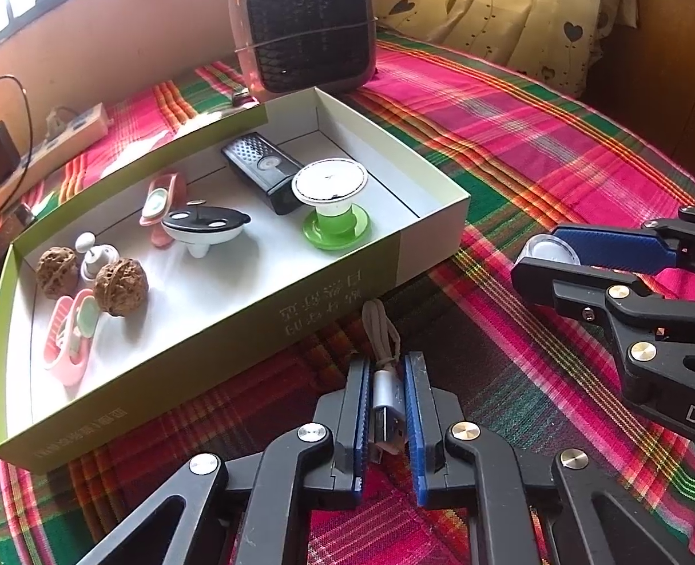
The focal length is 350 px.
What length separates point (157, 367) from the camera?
4.03 inches

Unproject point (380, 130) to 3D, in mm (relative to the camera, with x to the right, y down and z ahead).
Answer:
(15, -77, 168)

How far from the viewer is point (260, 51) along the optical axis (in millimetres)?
226

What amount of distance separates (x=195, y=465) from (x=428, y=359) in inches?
3.70

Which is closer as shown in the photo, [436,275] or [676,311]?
[676,311]

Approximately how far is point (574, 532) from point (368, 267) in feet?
0.343

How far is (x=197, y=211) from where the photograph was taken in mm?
168

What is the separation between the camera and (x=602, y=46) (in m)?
0.555

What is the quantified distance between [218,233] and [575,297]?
14.7cm

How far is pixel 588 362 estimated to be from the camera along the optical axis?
0.398 ft

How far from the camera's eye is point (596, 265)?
0.123m

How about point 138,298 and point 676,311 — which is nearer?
point 676,311

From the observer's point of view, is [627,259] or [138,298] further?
[138,298]

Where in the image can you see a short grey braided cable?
[382, 342]

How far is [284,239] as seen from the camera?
0.569 feet

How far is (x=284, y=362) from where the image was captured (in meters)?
0.136

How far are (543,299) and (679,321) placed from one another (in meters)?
0.058

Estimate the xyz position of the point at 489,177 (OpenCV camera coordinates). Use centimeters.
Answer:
(8.6, -6.5, 19.7)
